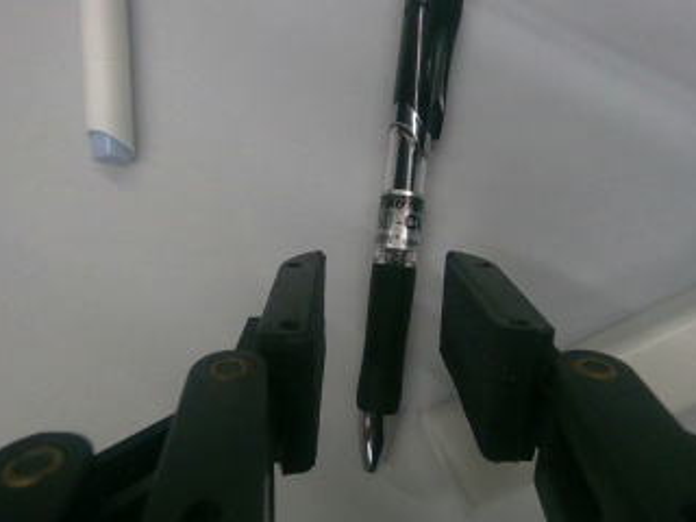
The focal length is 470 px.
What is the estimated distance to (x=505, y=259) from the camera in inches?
5.12

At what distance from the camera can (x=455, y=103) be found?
13.5 centimetres

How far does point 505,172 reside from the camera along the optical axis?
13.2cm

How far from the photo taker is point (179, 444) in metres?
0.06

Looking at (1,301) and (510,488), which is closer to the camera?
(510,488)

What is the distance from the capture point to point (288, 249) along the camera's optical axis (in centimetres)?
13.6

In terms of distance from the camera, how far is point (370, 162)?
0.445 feet

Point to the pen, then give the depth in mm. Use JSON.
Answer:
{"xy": [407, 207], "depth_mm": 124}

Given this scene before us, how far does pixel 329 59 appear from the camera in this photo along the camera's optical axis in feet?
0.46

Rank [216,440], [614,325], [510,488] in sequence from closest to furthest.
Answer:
[216,440] < [510,488] < [614,325]

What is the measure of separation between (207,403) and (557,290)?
0.10 m

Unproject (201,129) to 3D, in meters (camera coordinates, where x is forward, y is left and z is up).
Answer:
(0.141, 0.044, 0.040)

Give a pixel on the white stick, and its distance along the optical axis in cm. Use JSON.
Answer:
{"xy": [109, 77], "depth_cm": 13.4}

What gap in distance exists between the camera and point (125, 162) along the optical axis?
0.460ft

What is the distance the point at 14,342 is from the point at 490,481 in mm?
141

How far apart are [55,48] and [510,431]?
0.17 meters

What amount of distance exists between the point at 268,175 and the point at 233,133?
1.7cm

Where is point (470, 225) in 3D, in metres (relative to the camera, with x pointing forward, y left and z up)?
(0.132, -0.034, 0.010)

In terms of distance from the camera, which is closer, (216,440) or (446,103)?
(216,440)
